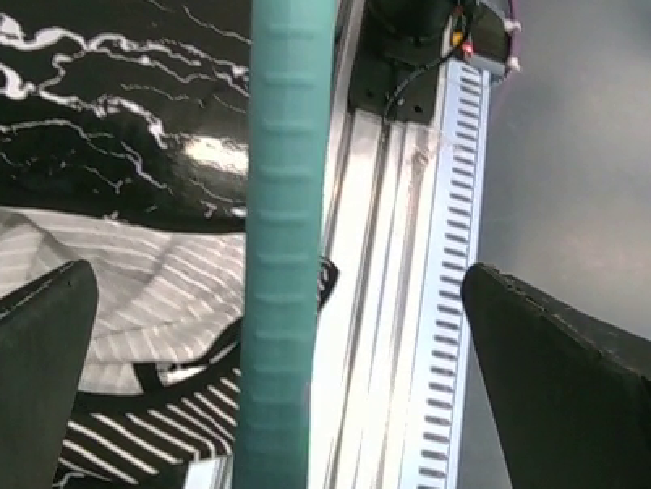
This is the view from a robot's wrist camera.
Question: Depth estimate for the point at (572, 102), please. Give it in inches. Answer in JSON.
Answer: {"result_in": 21.8}

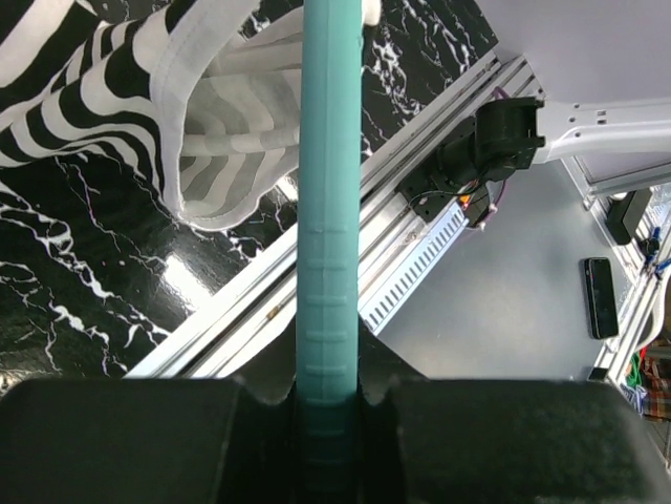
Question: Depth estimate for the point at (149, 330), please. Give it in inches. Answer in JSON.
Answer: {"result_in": 15.3}

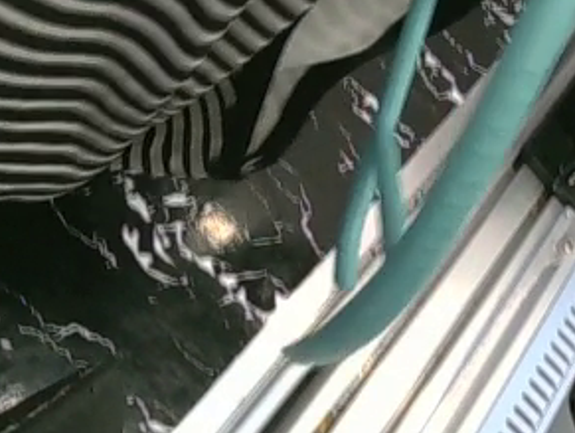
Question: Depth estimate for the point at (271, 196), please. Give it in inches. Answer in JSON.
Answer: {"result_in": 17.0}

